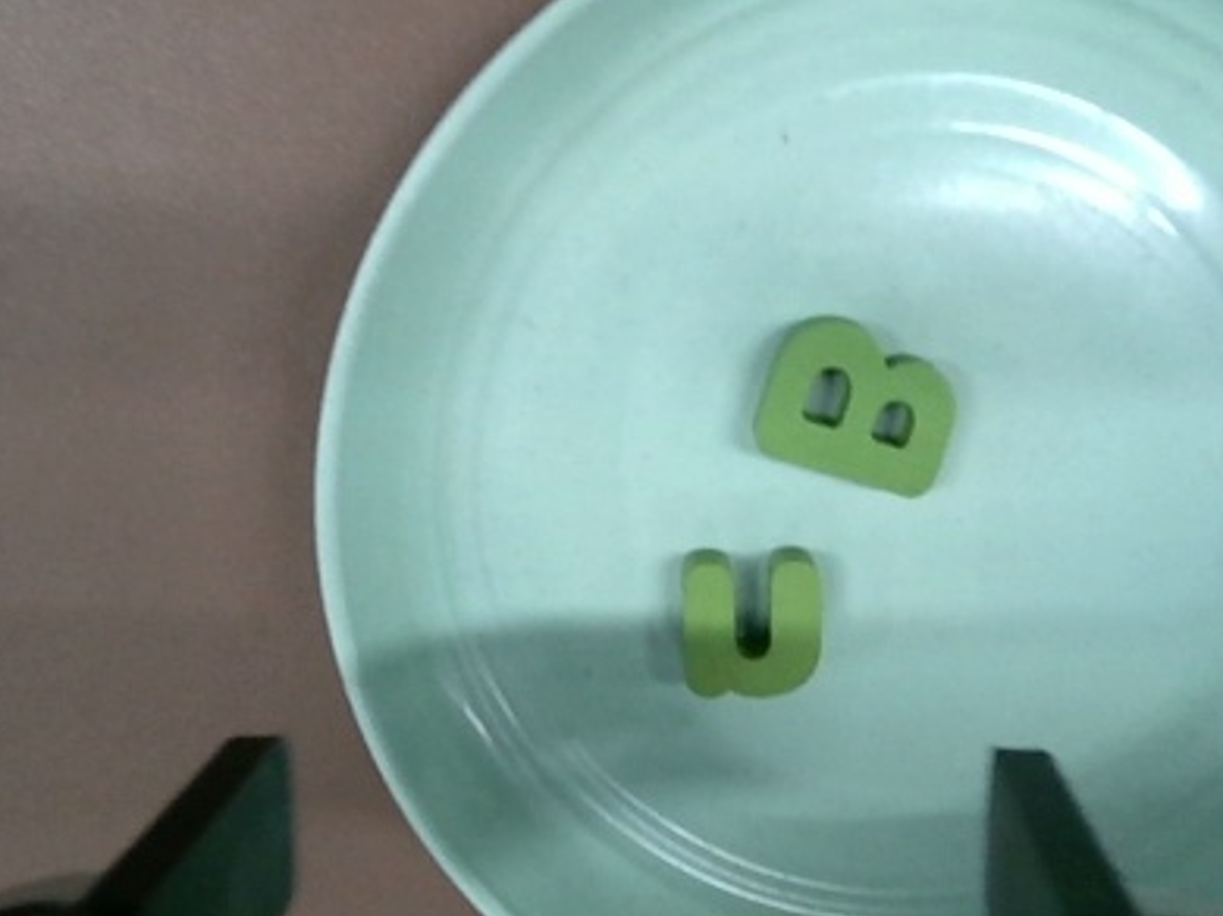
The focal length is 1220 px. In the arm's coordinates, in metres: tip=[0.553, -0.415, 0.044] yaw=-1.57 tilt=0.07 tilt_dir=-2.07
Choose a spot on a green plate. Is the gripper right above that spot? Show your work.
Green plate: pixel (1039, 114)
Spot straight below the gripper: (641, 680)
Gap right in the picture ≈ 0.067 m
Gap up in the picture ≈ 0.094 m
Picture right, in the arm's axes = (cos(yaw), sin(yaw)) = (cos(-1.57), sin(-1.57)) = (0.001, -1.000)
Picture up, in the arm's axes = (-sin(yaw), cos(yaw)) = (1.000, 0.001)
Move = gap right × picture right + gap up × picture up = 0.067 × (0.001, -1.000) + 0.094 × (1.000, 0.001) = (0.094, -0.067) m
Target = tip + move = (0.553, -0.415) + (0.094, -0.067) = (0.647, -0.482) m
Length of the move = √(0.094² + (-0.067)²) = 0.115 m
Lined up (within 0.02 m)? 0.115 ≥ 0.02, so no
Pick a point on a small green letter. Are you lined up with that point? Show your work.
Small green letter: pixel (851, 412)
Spot straight below the gripper: (641, 680)
Gap right in the picture ≈ 0.035 m
Gap up in the picture ≈ 0.047 m
Picture right, in the arm's axes = (cos(yaw), sin(yaw)) = (cos(-1.57), sin(-1.57)) = (0.001, -1.000)
Picture up, in the arm's axes = (-sin(yaw), cos(yaw)) = (1.000, 0.001)
Move = gap right × picture right + gap up × picture up = 0.035 × (0.001, -1.000) + 0.047 × (1.000, 0.001) = (0.047, -0.035) m
Target = tip + move = (0.553, -0.415) + (0.047, -0.035) = (0.600, -0.450) m
Length of the move = √(0.047² + (-0.035)²) = 0.059 m
Lined up (within 0.02 m)? 0.059 ≥ 0.02, so no
